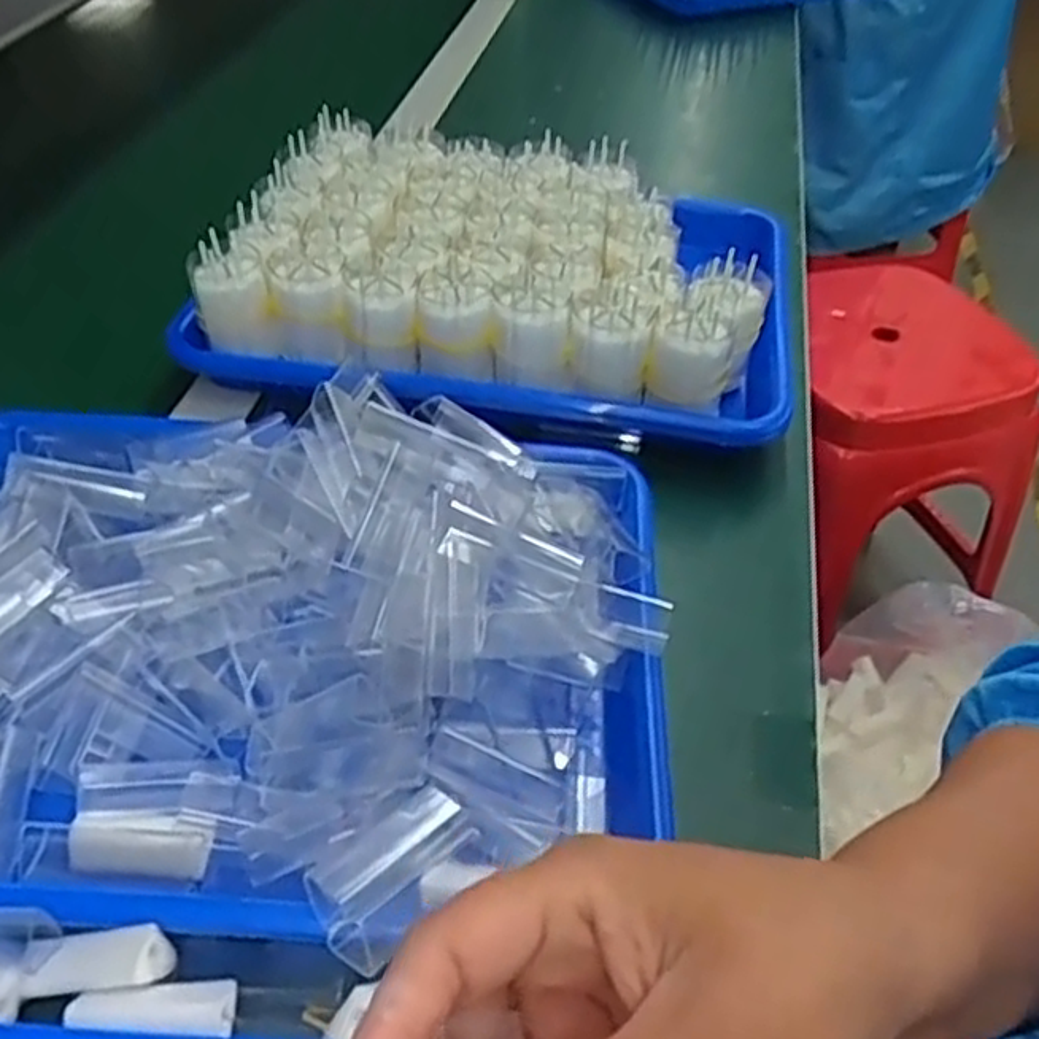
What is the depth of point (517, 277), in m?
0.56
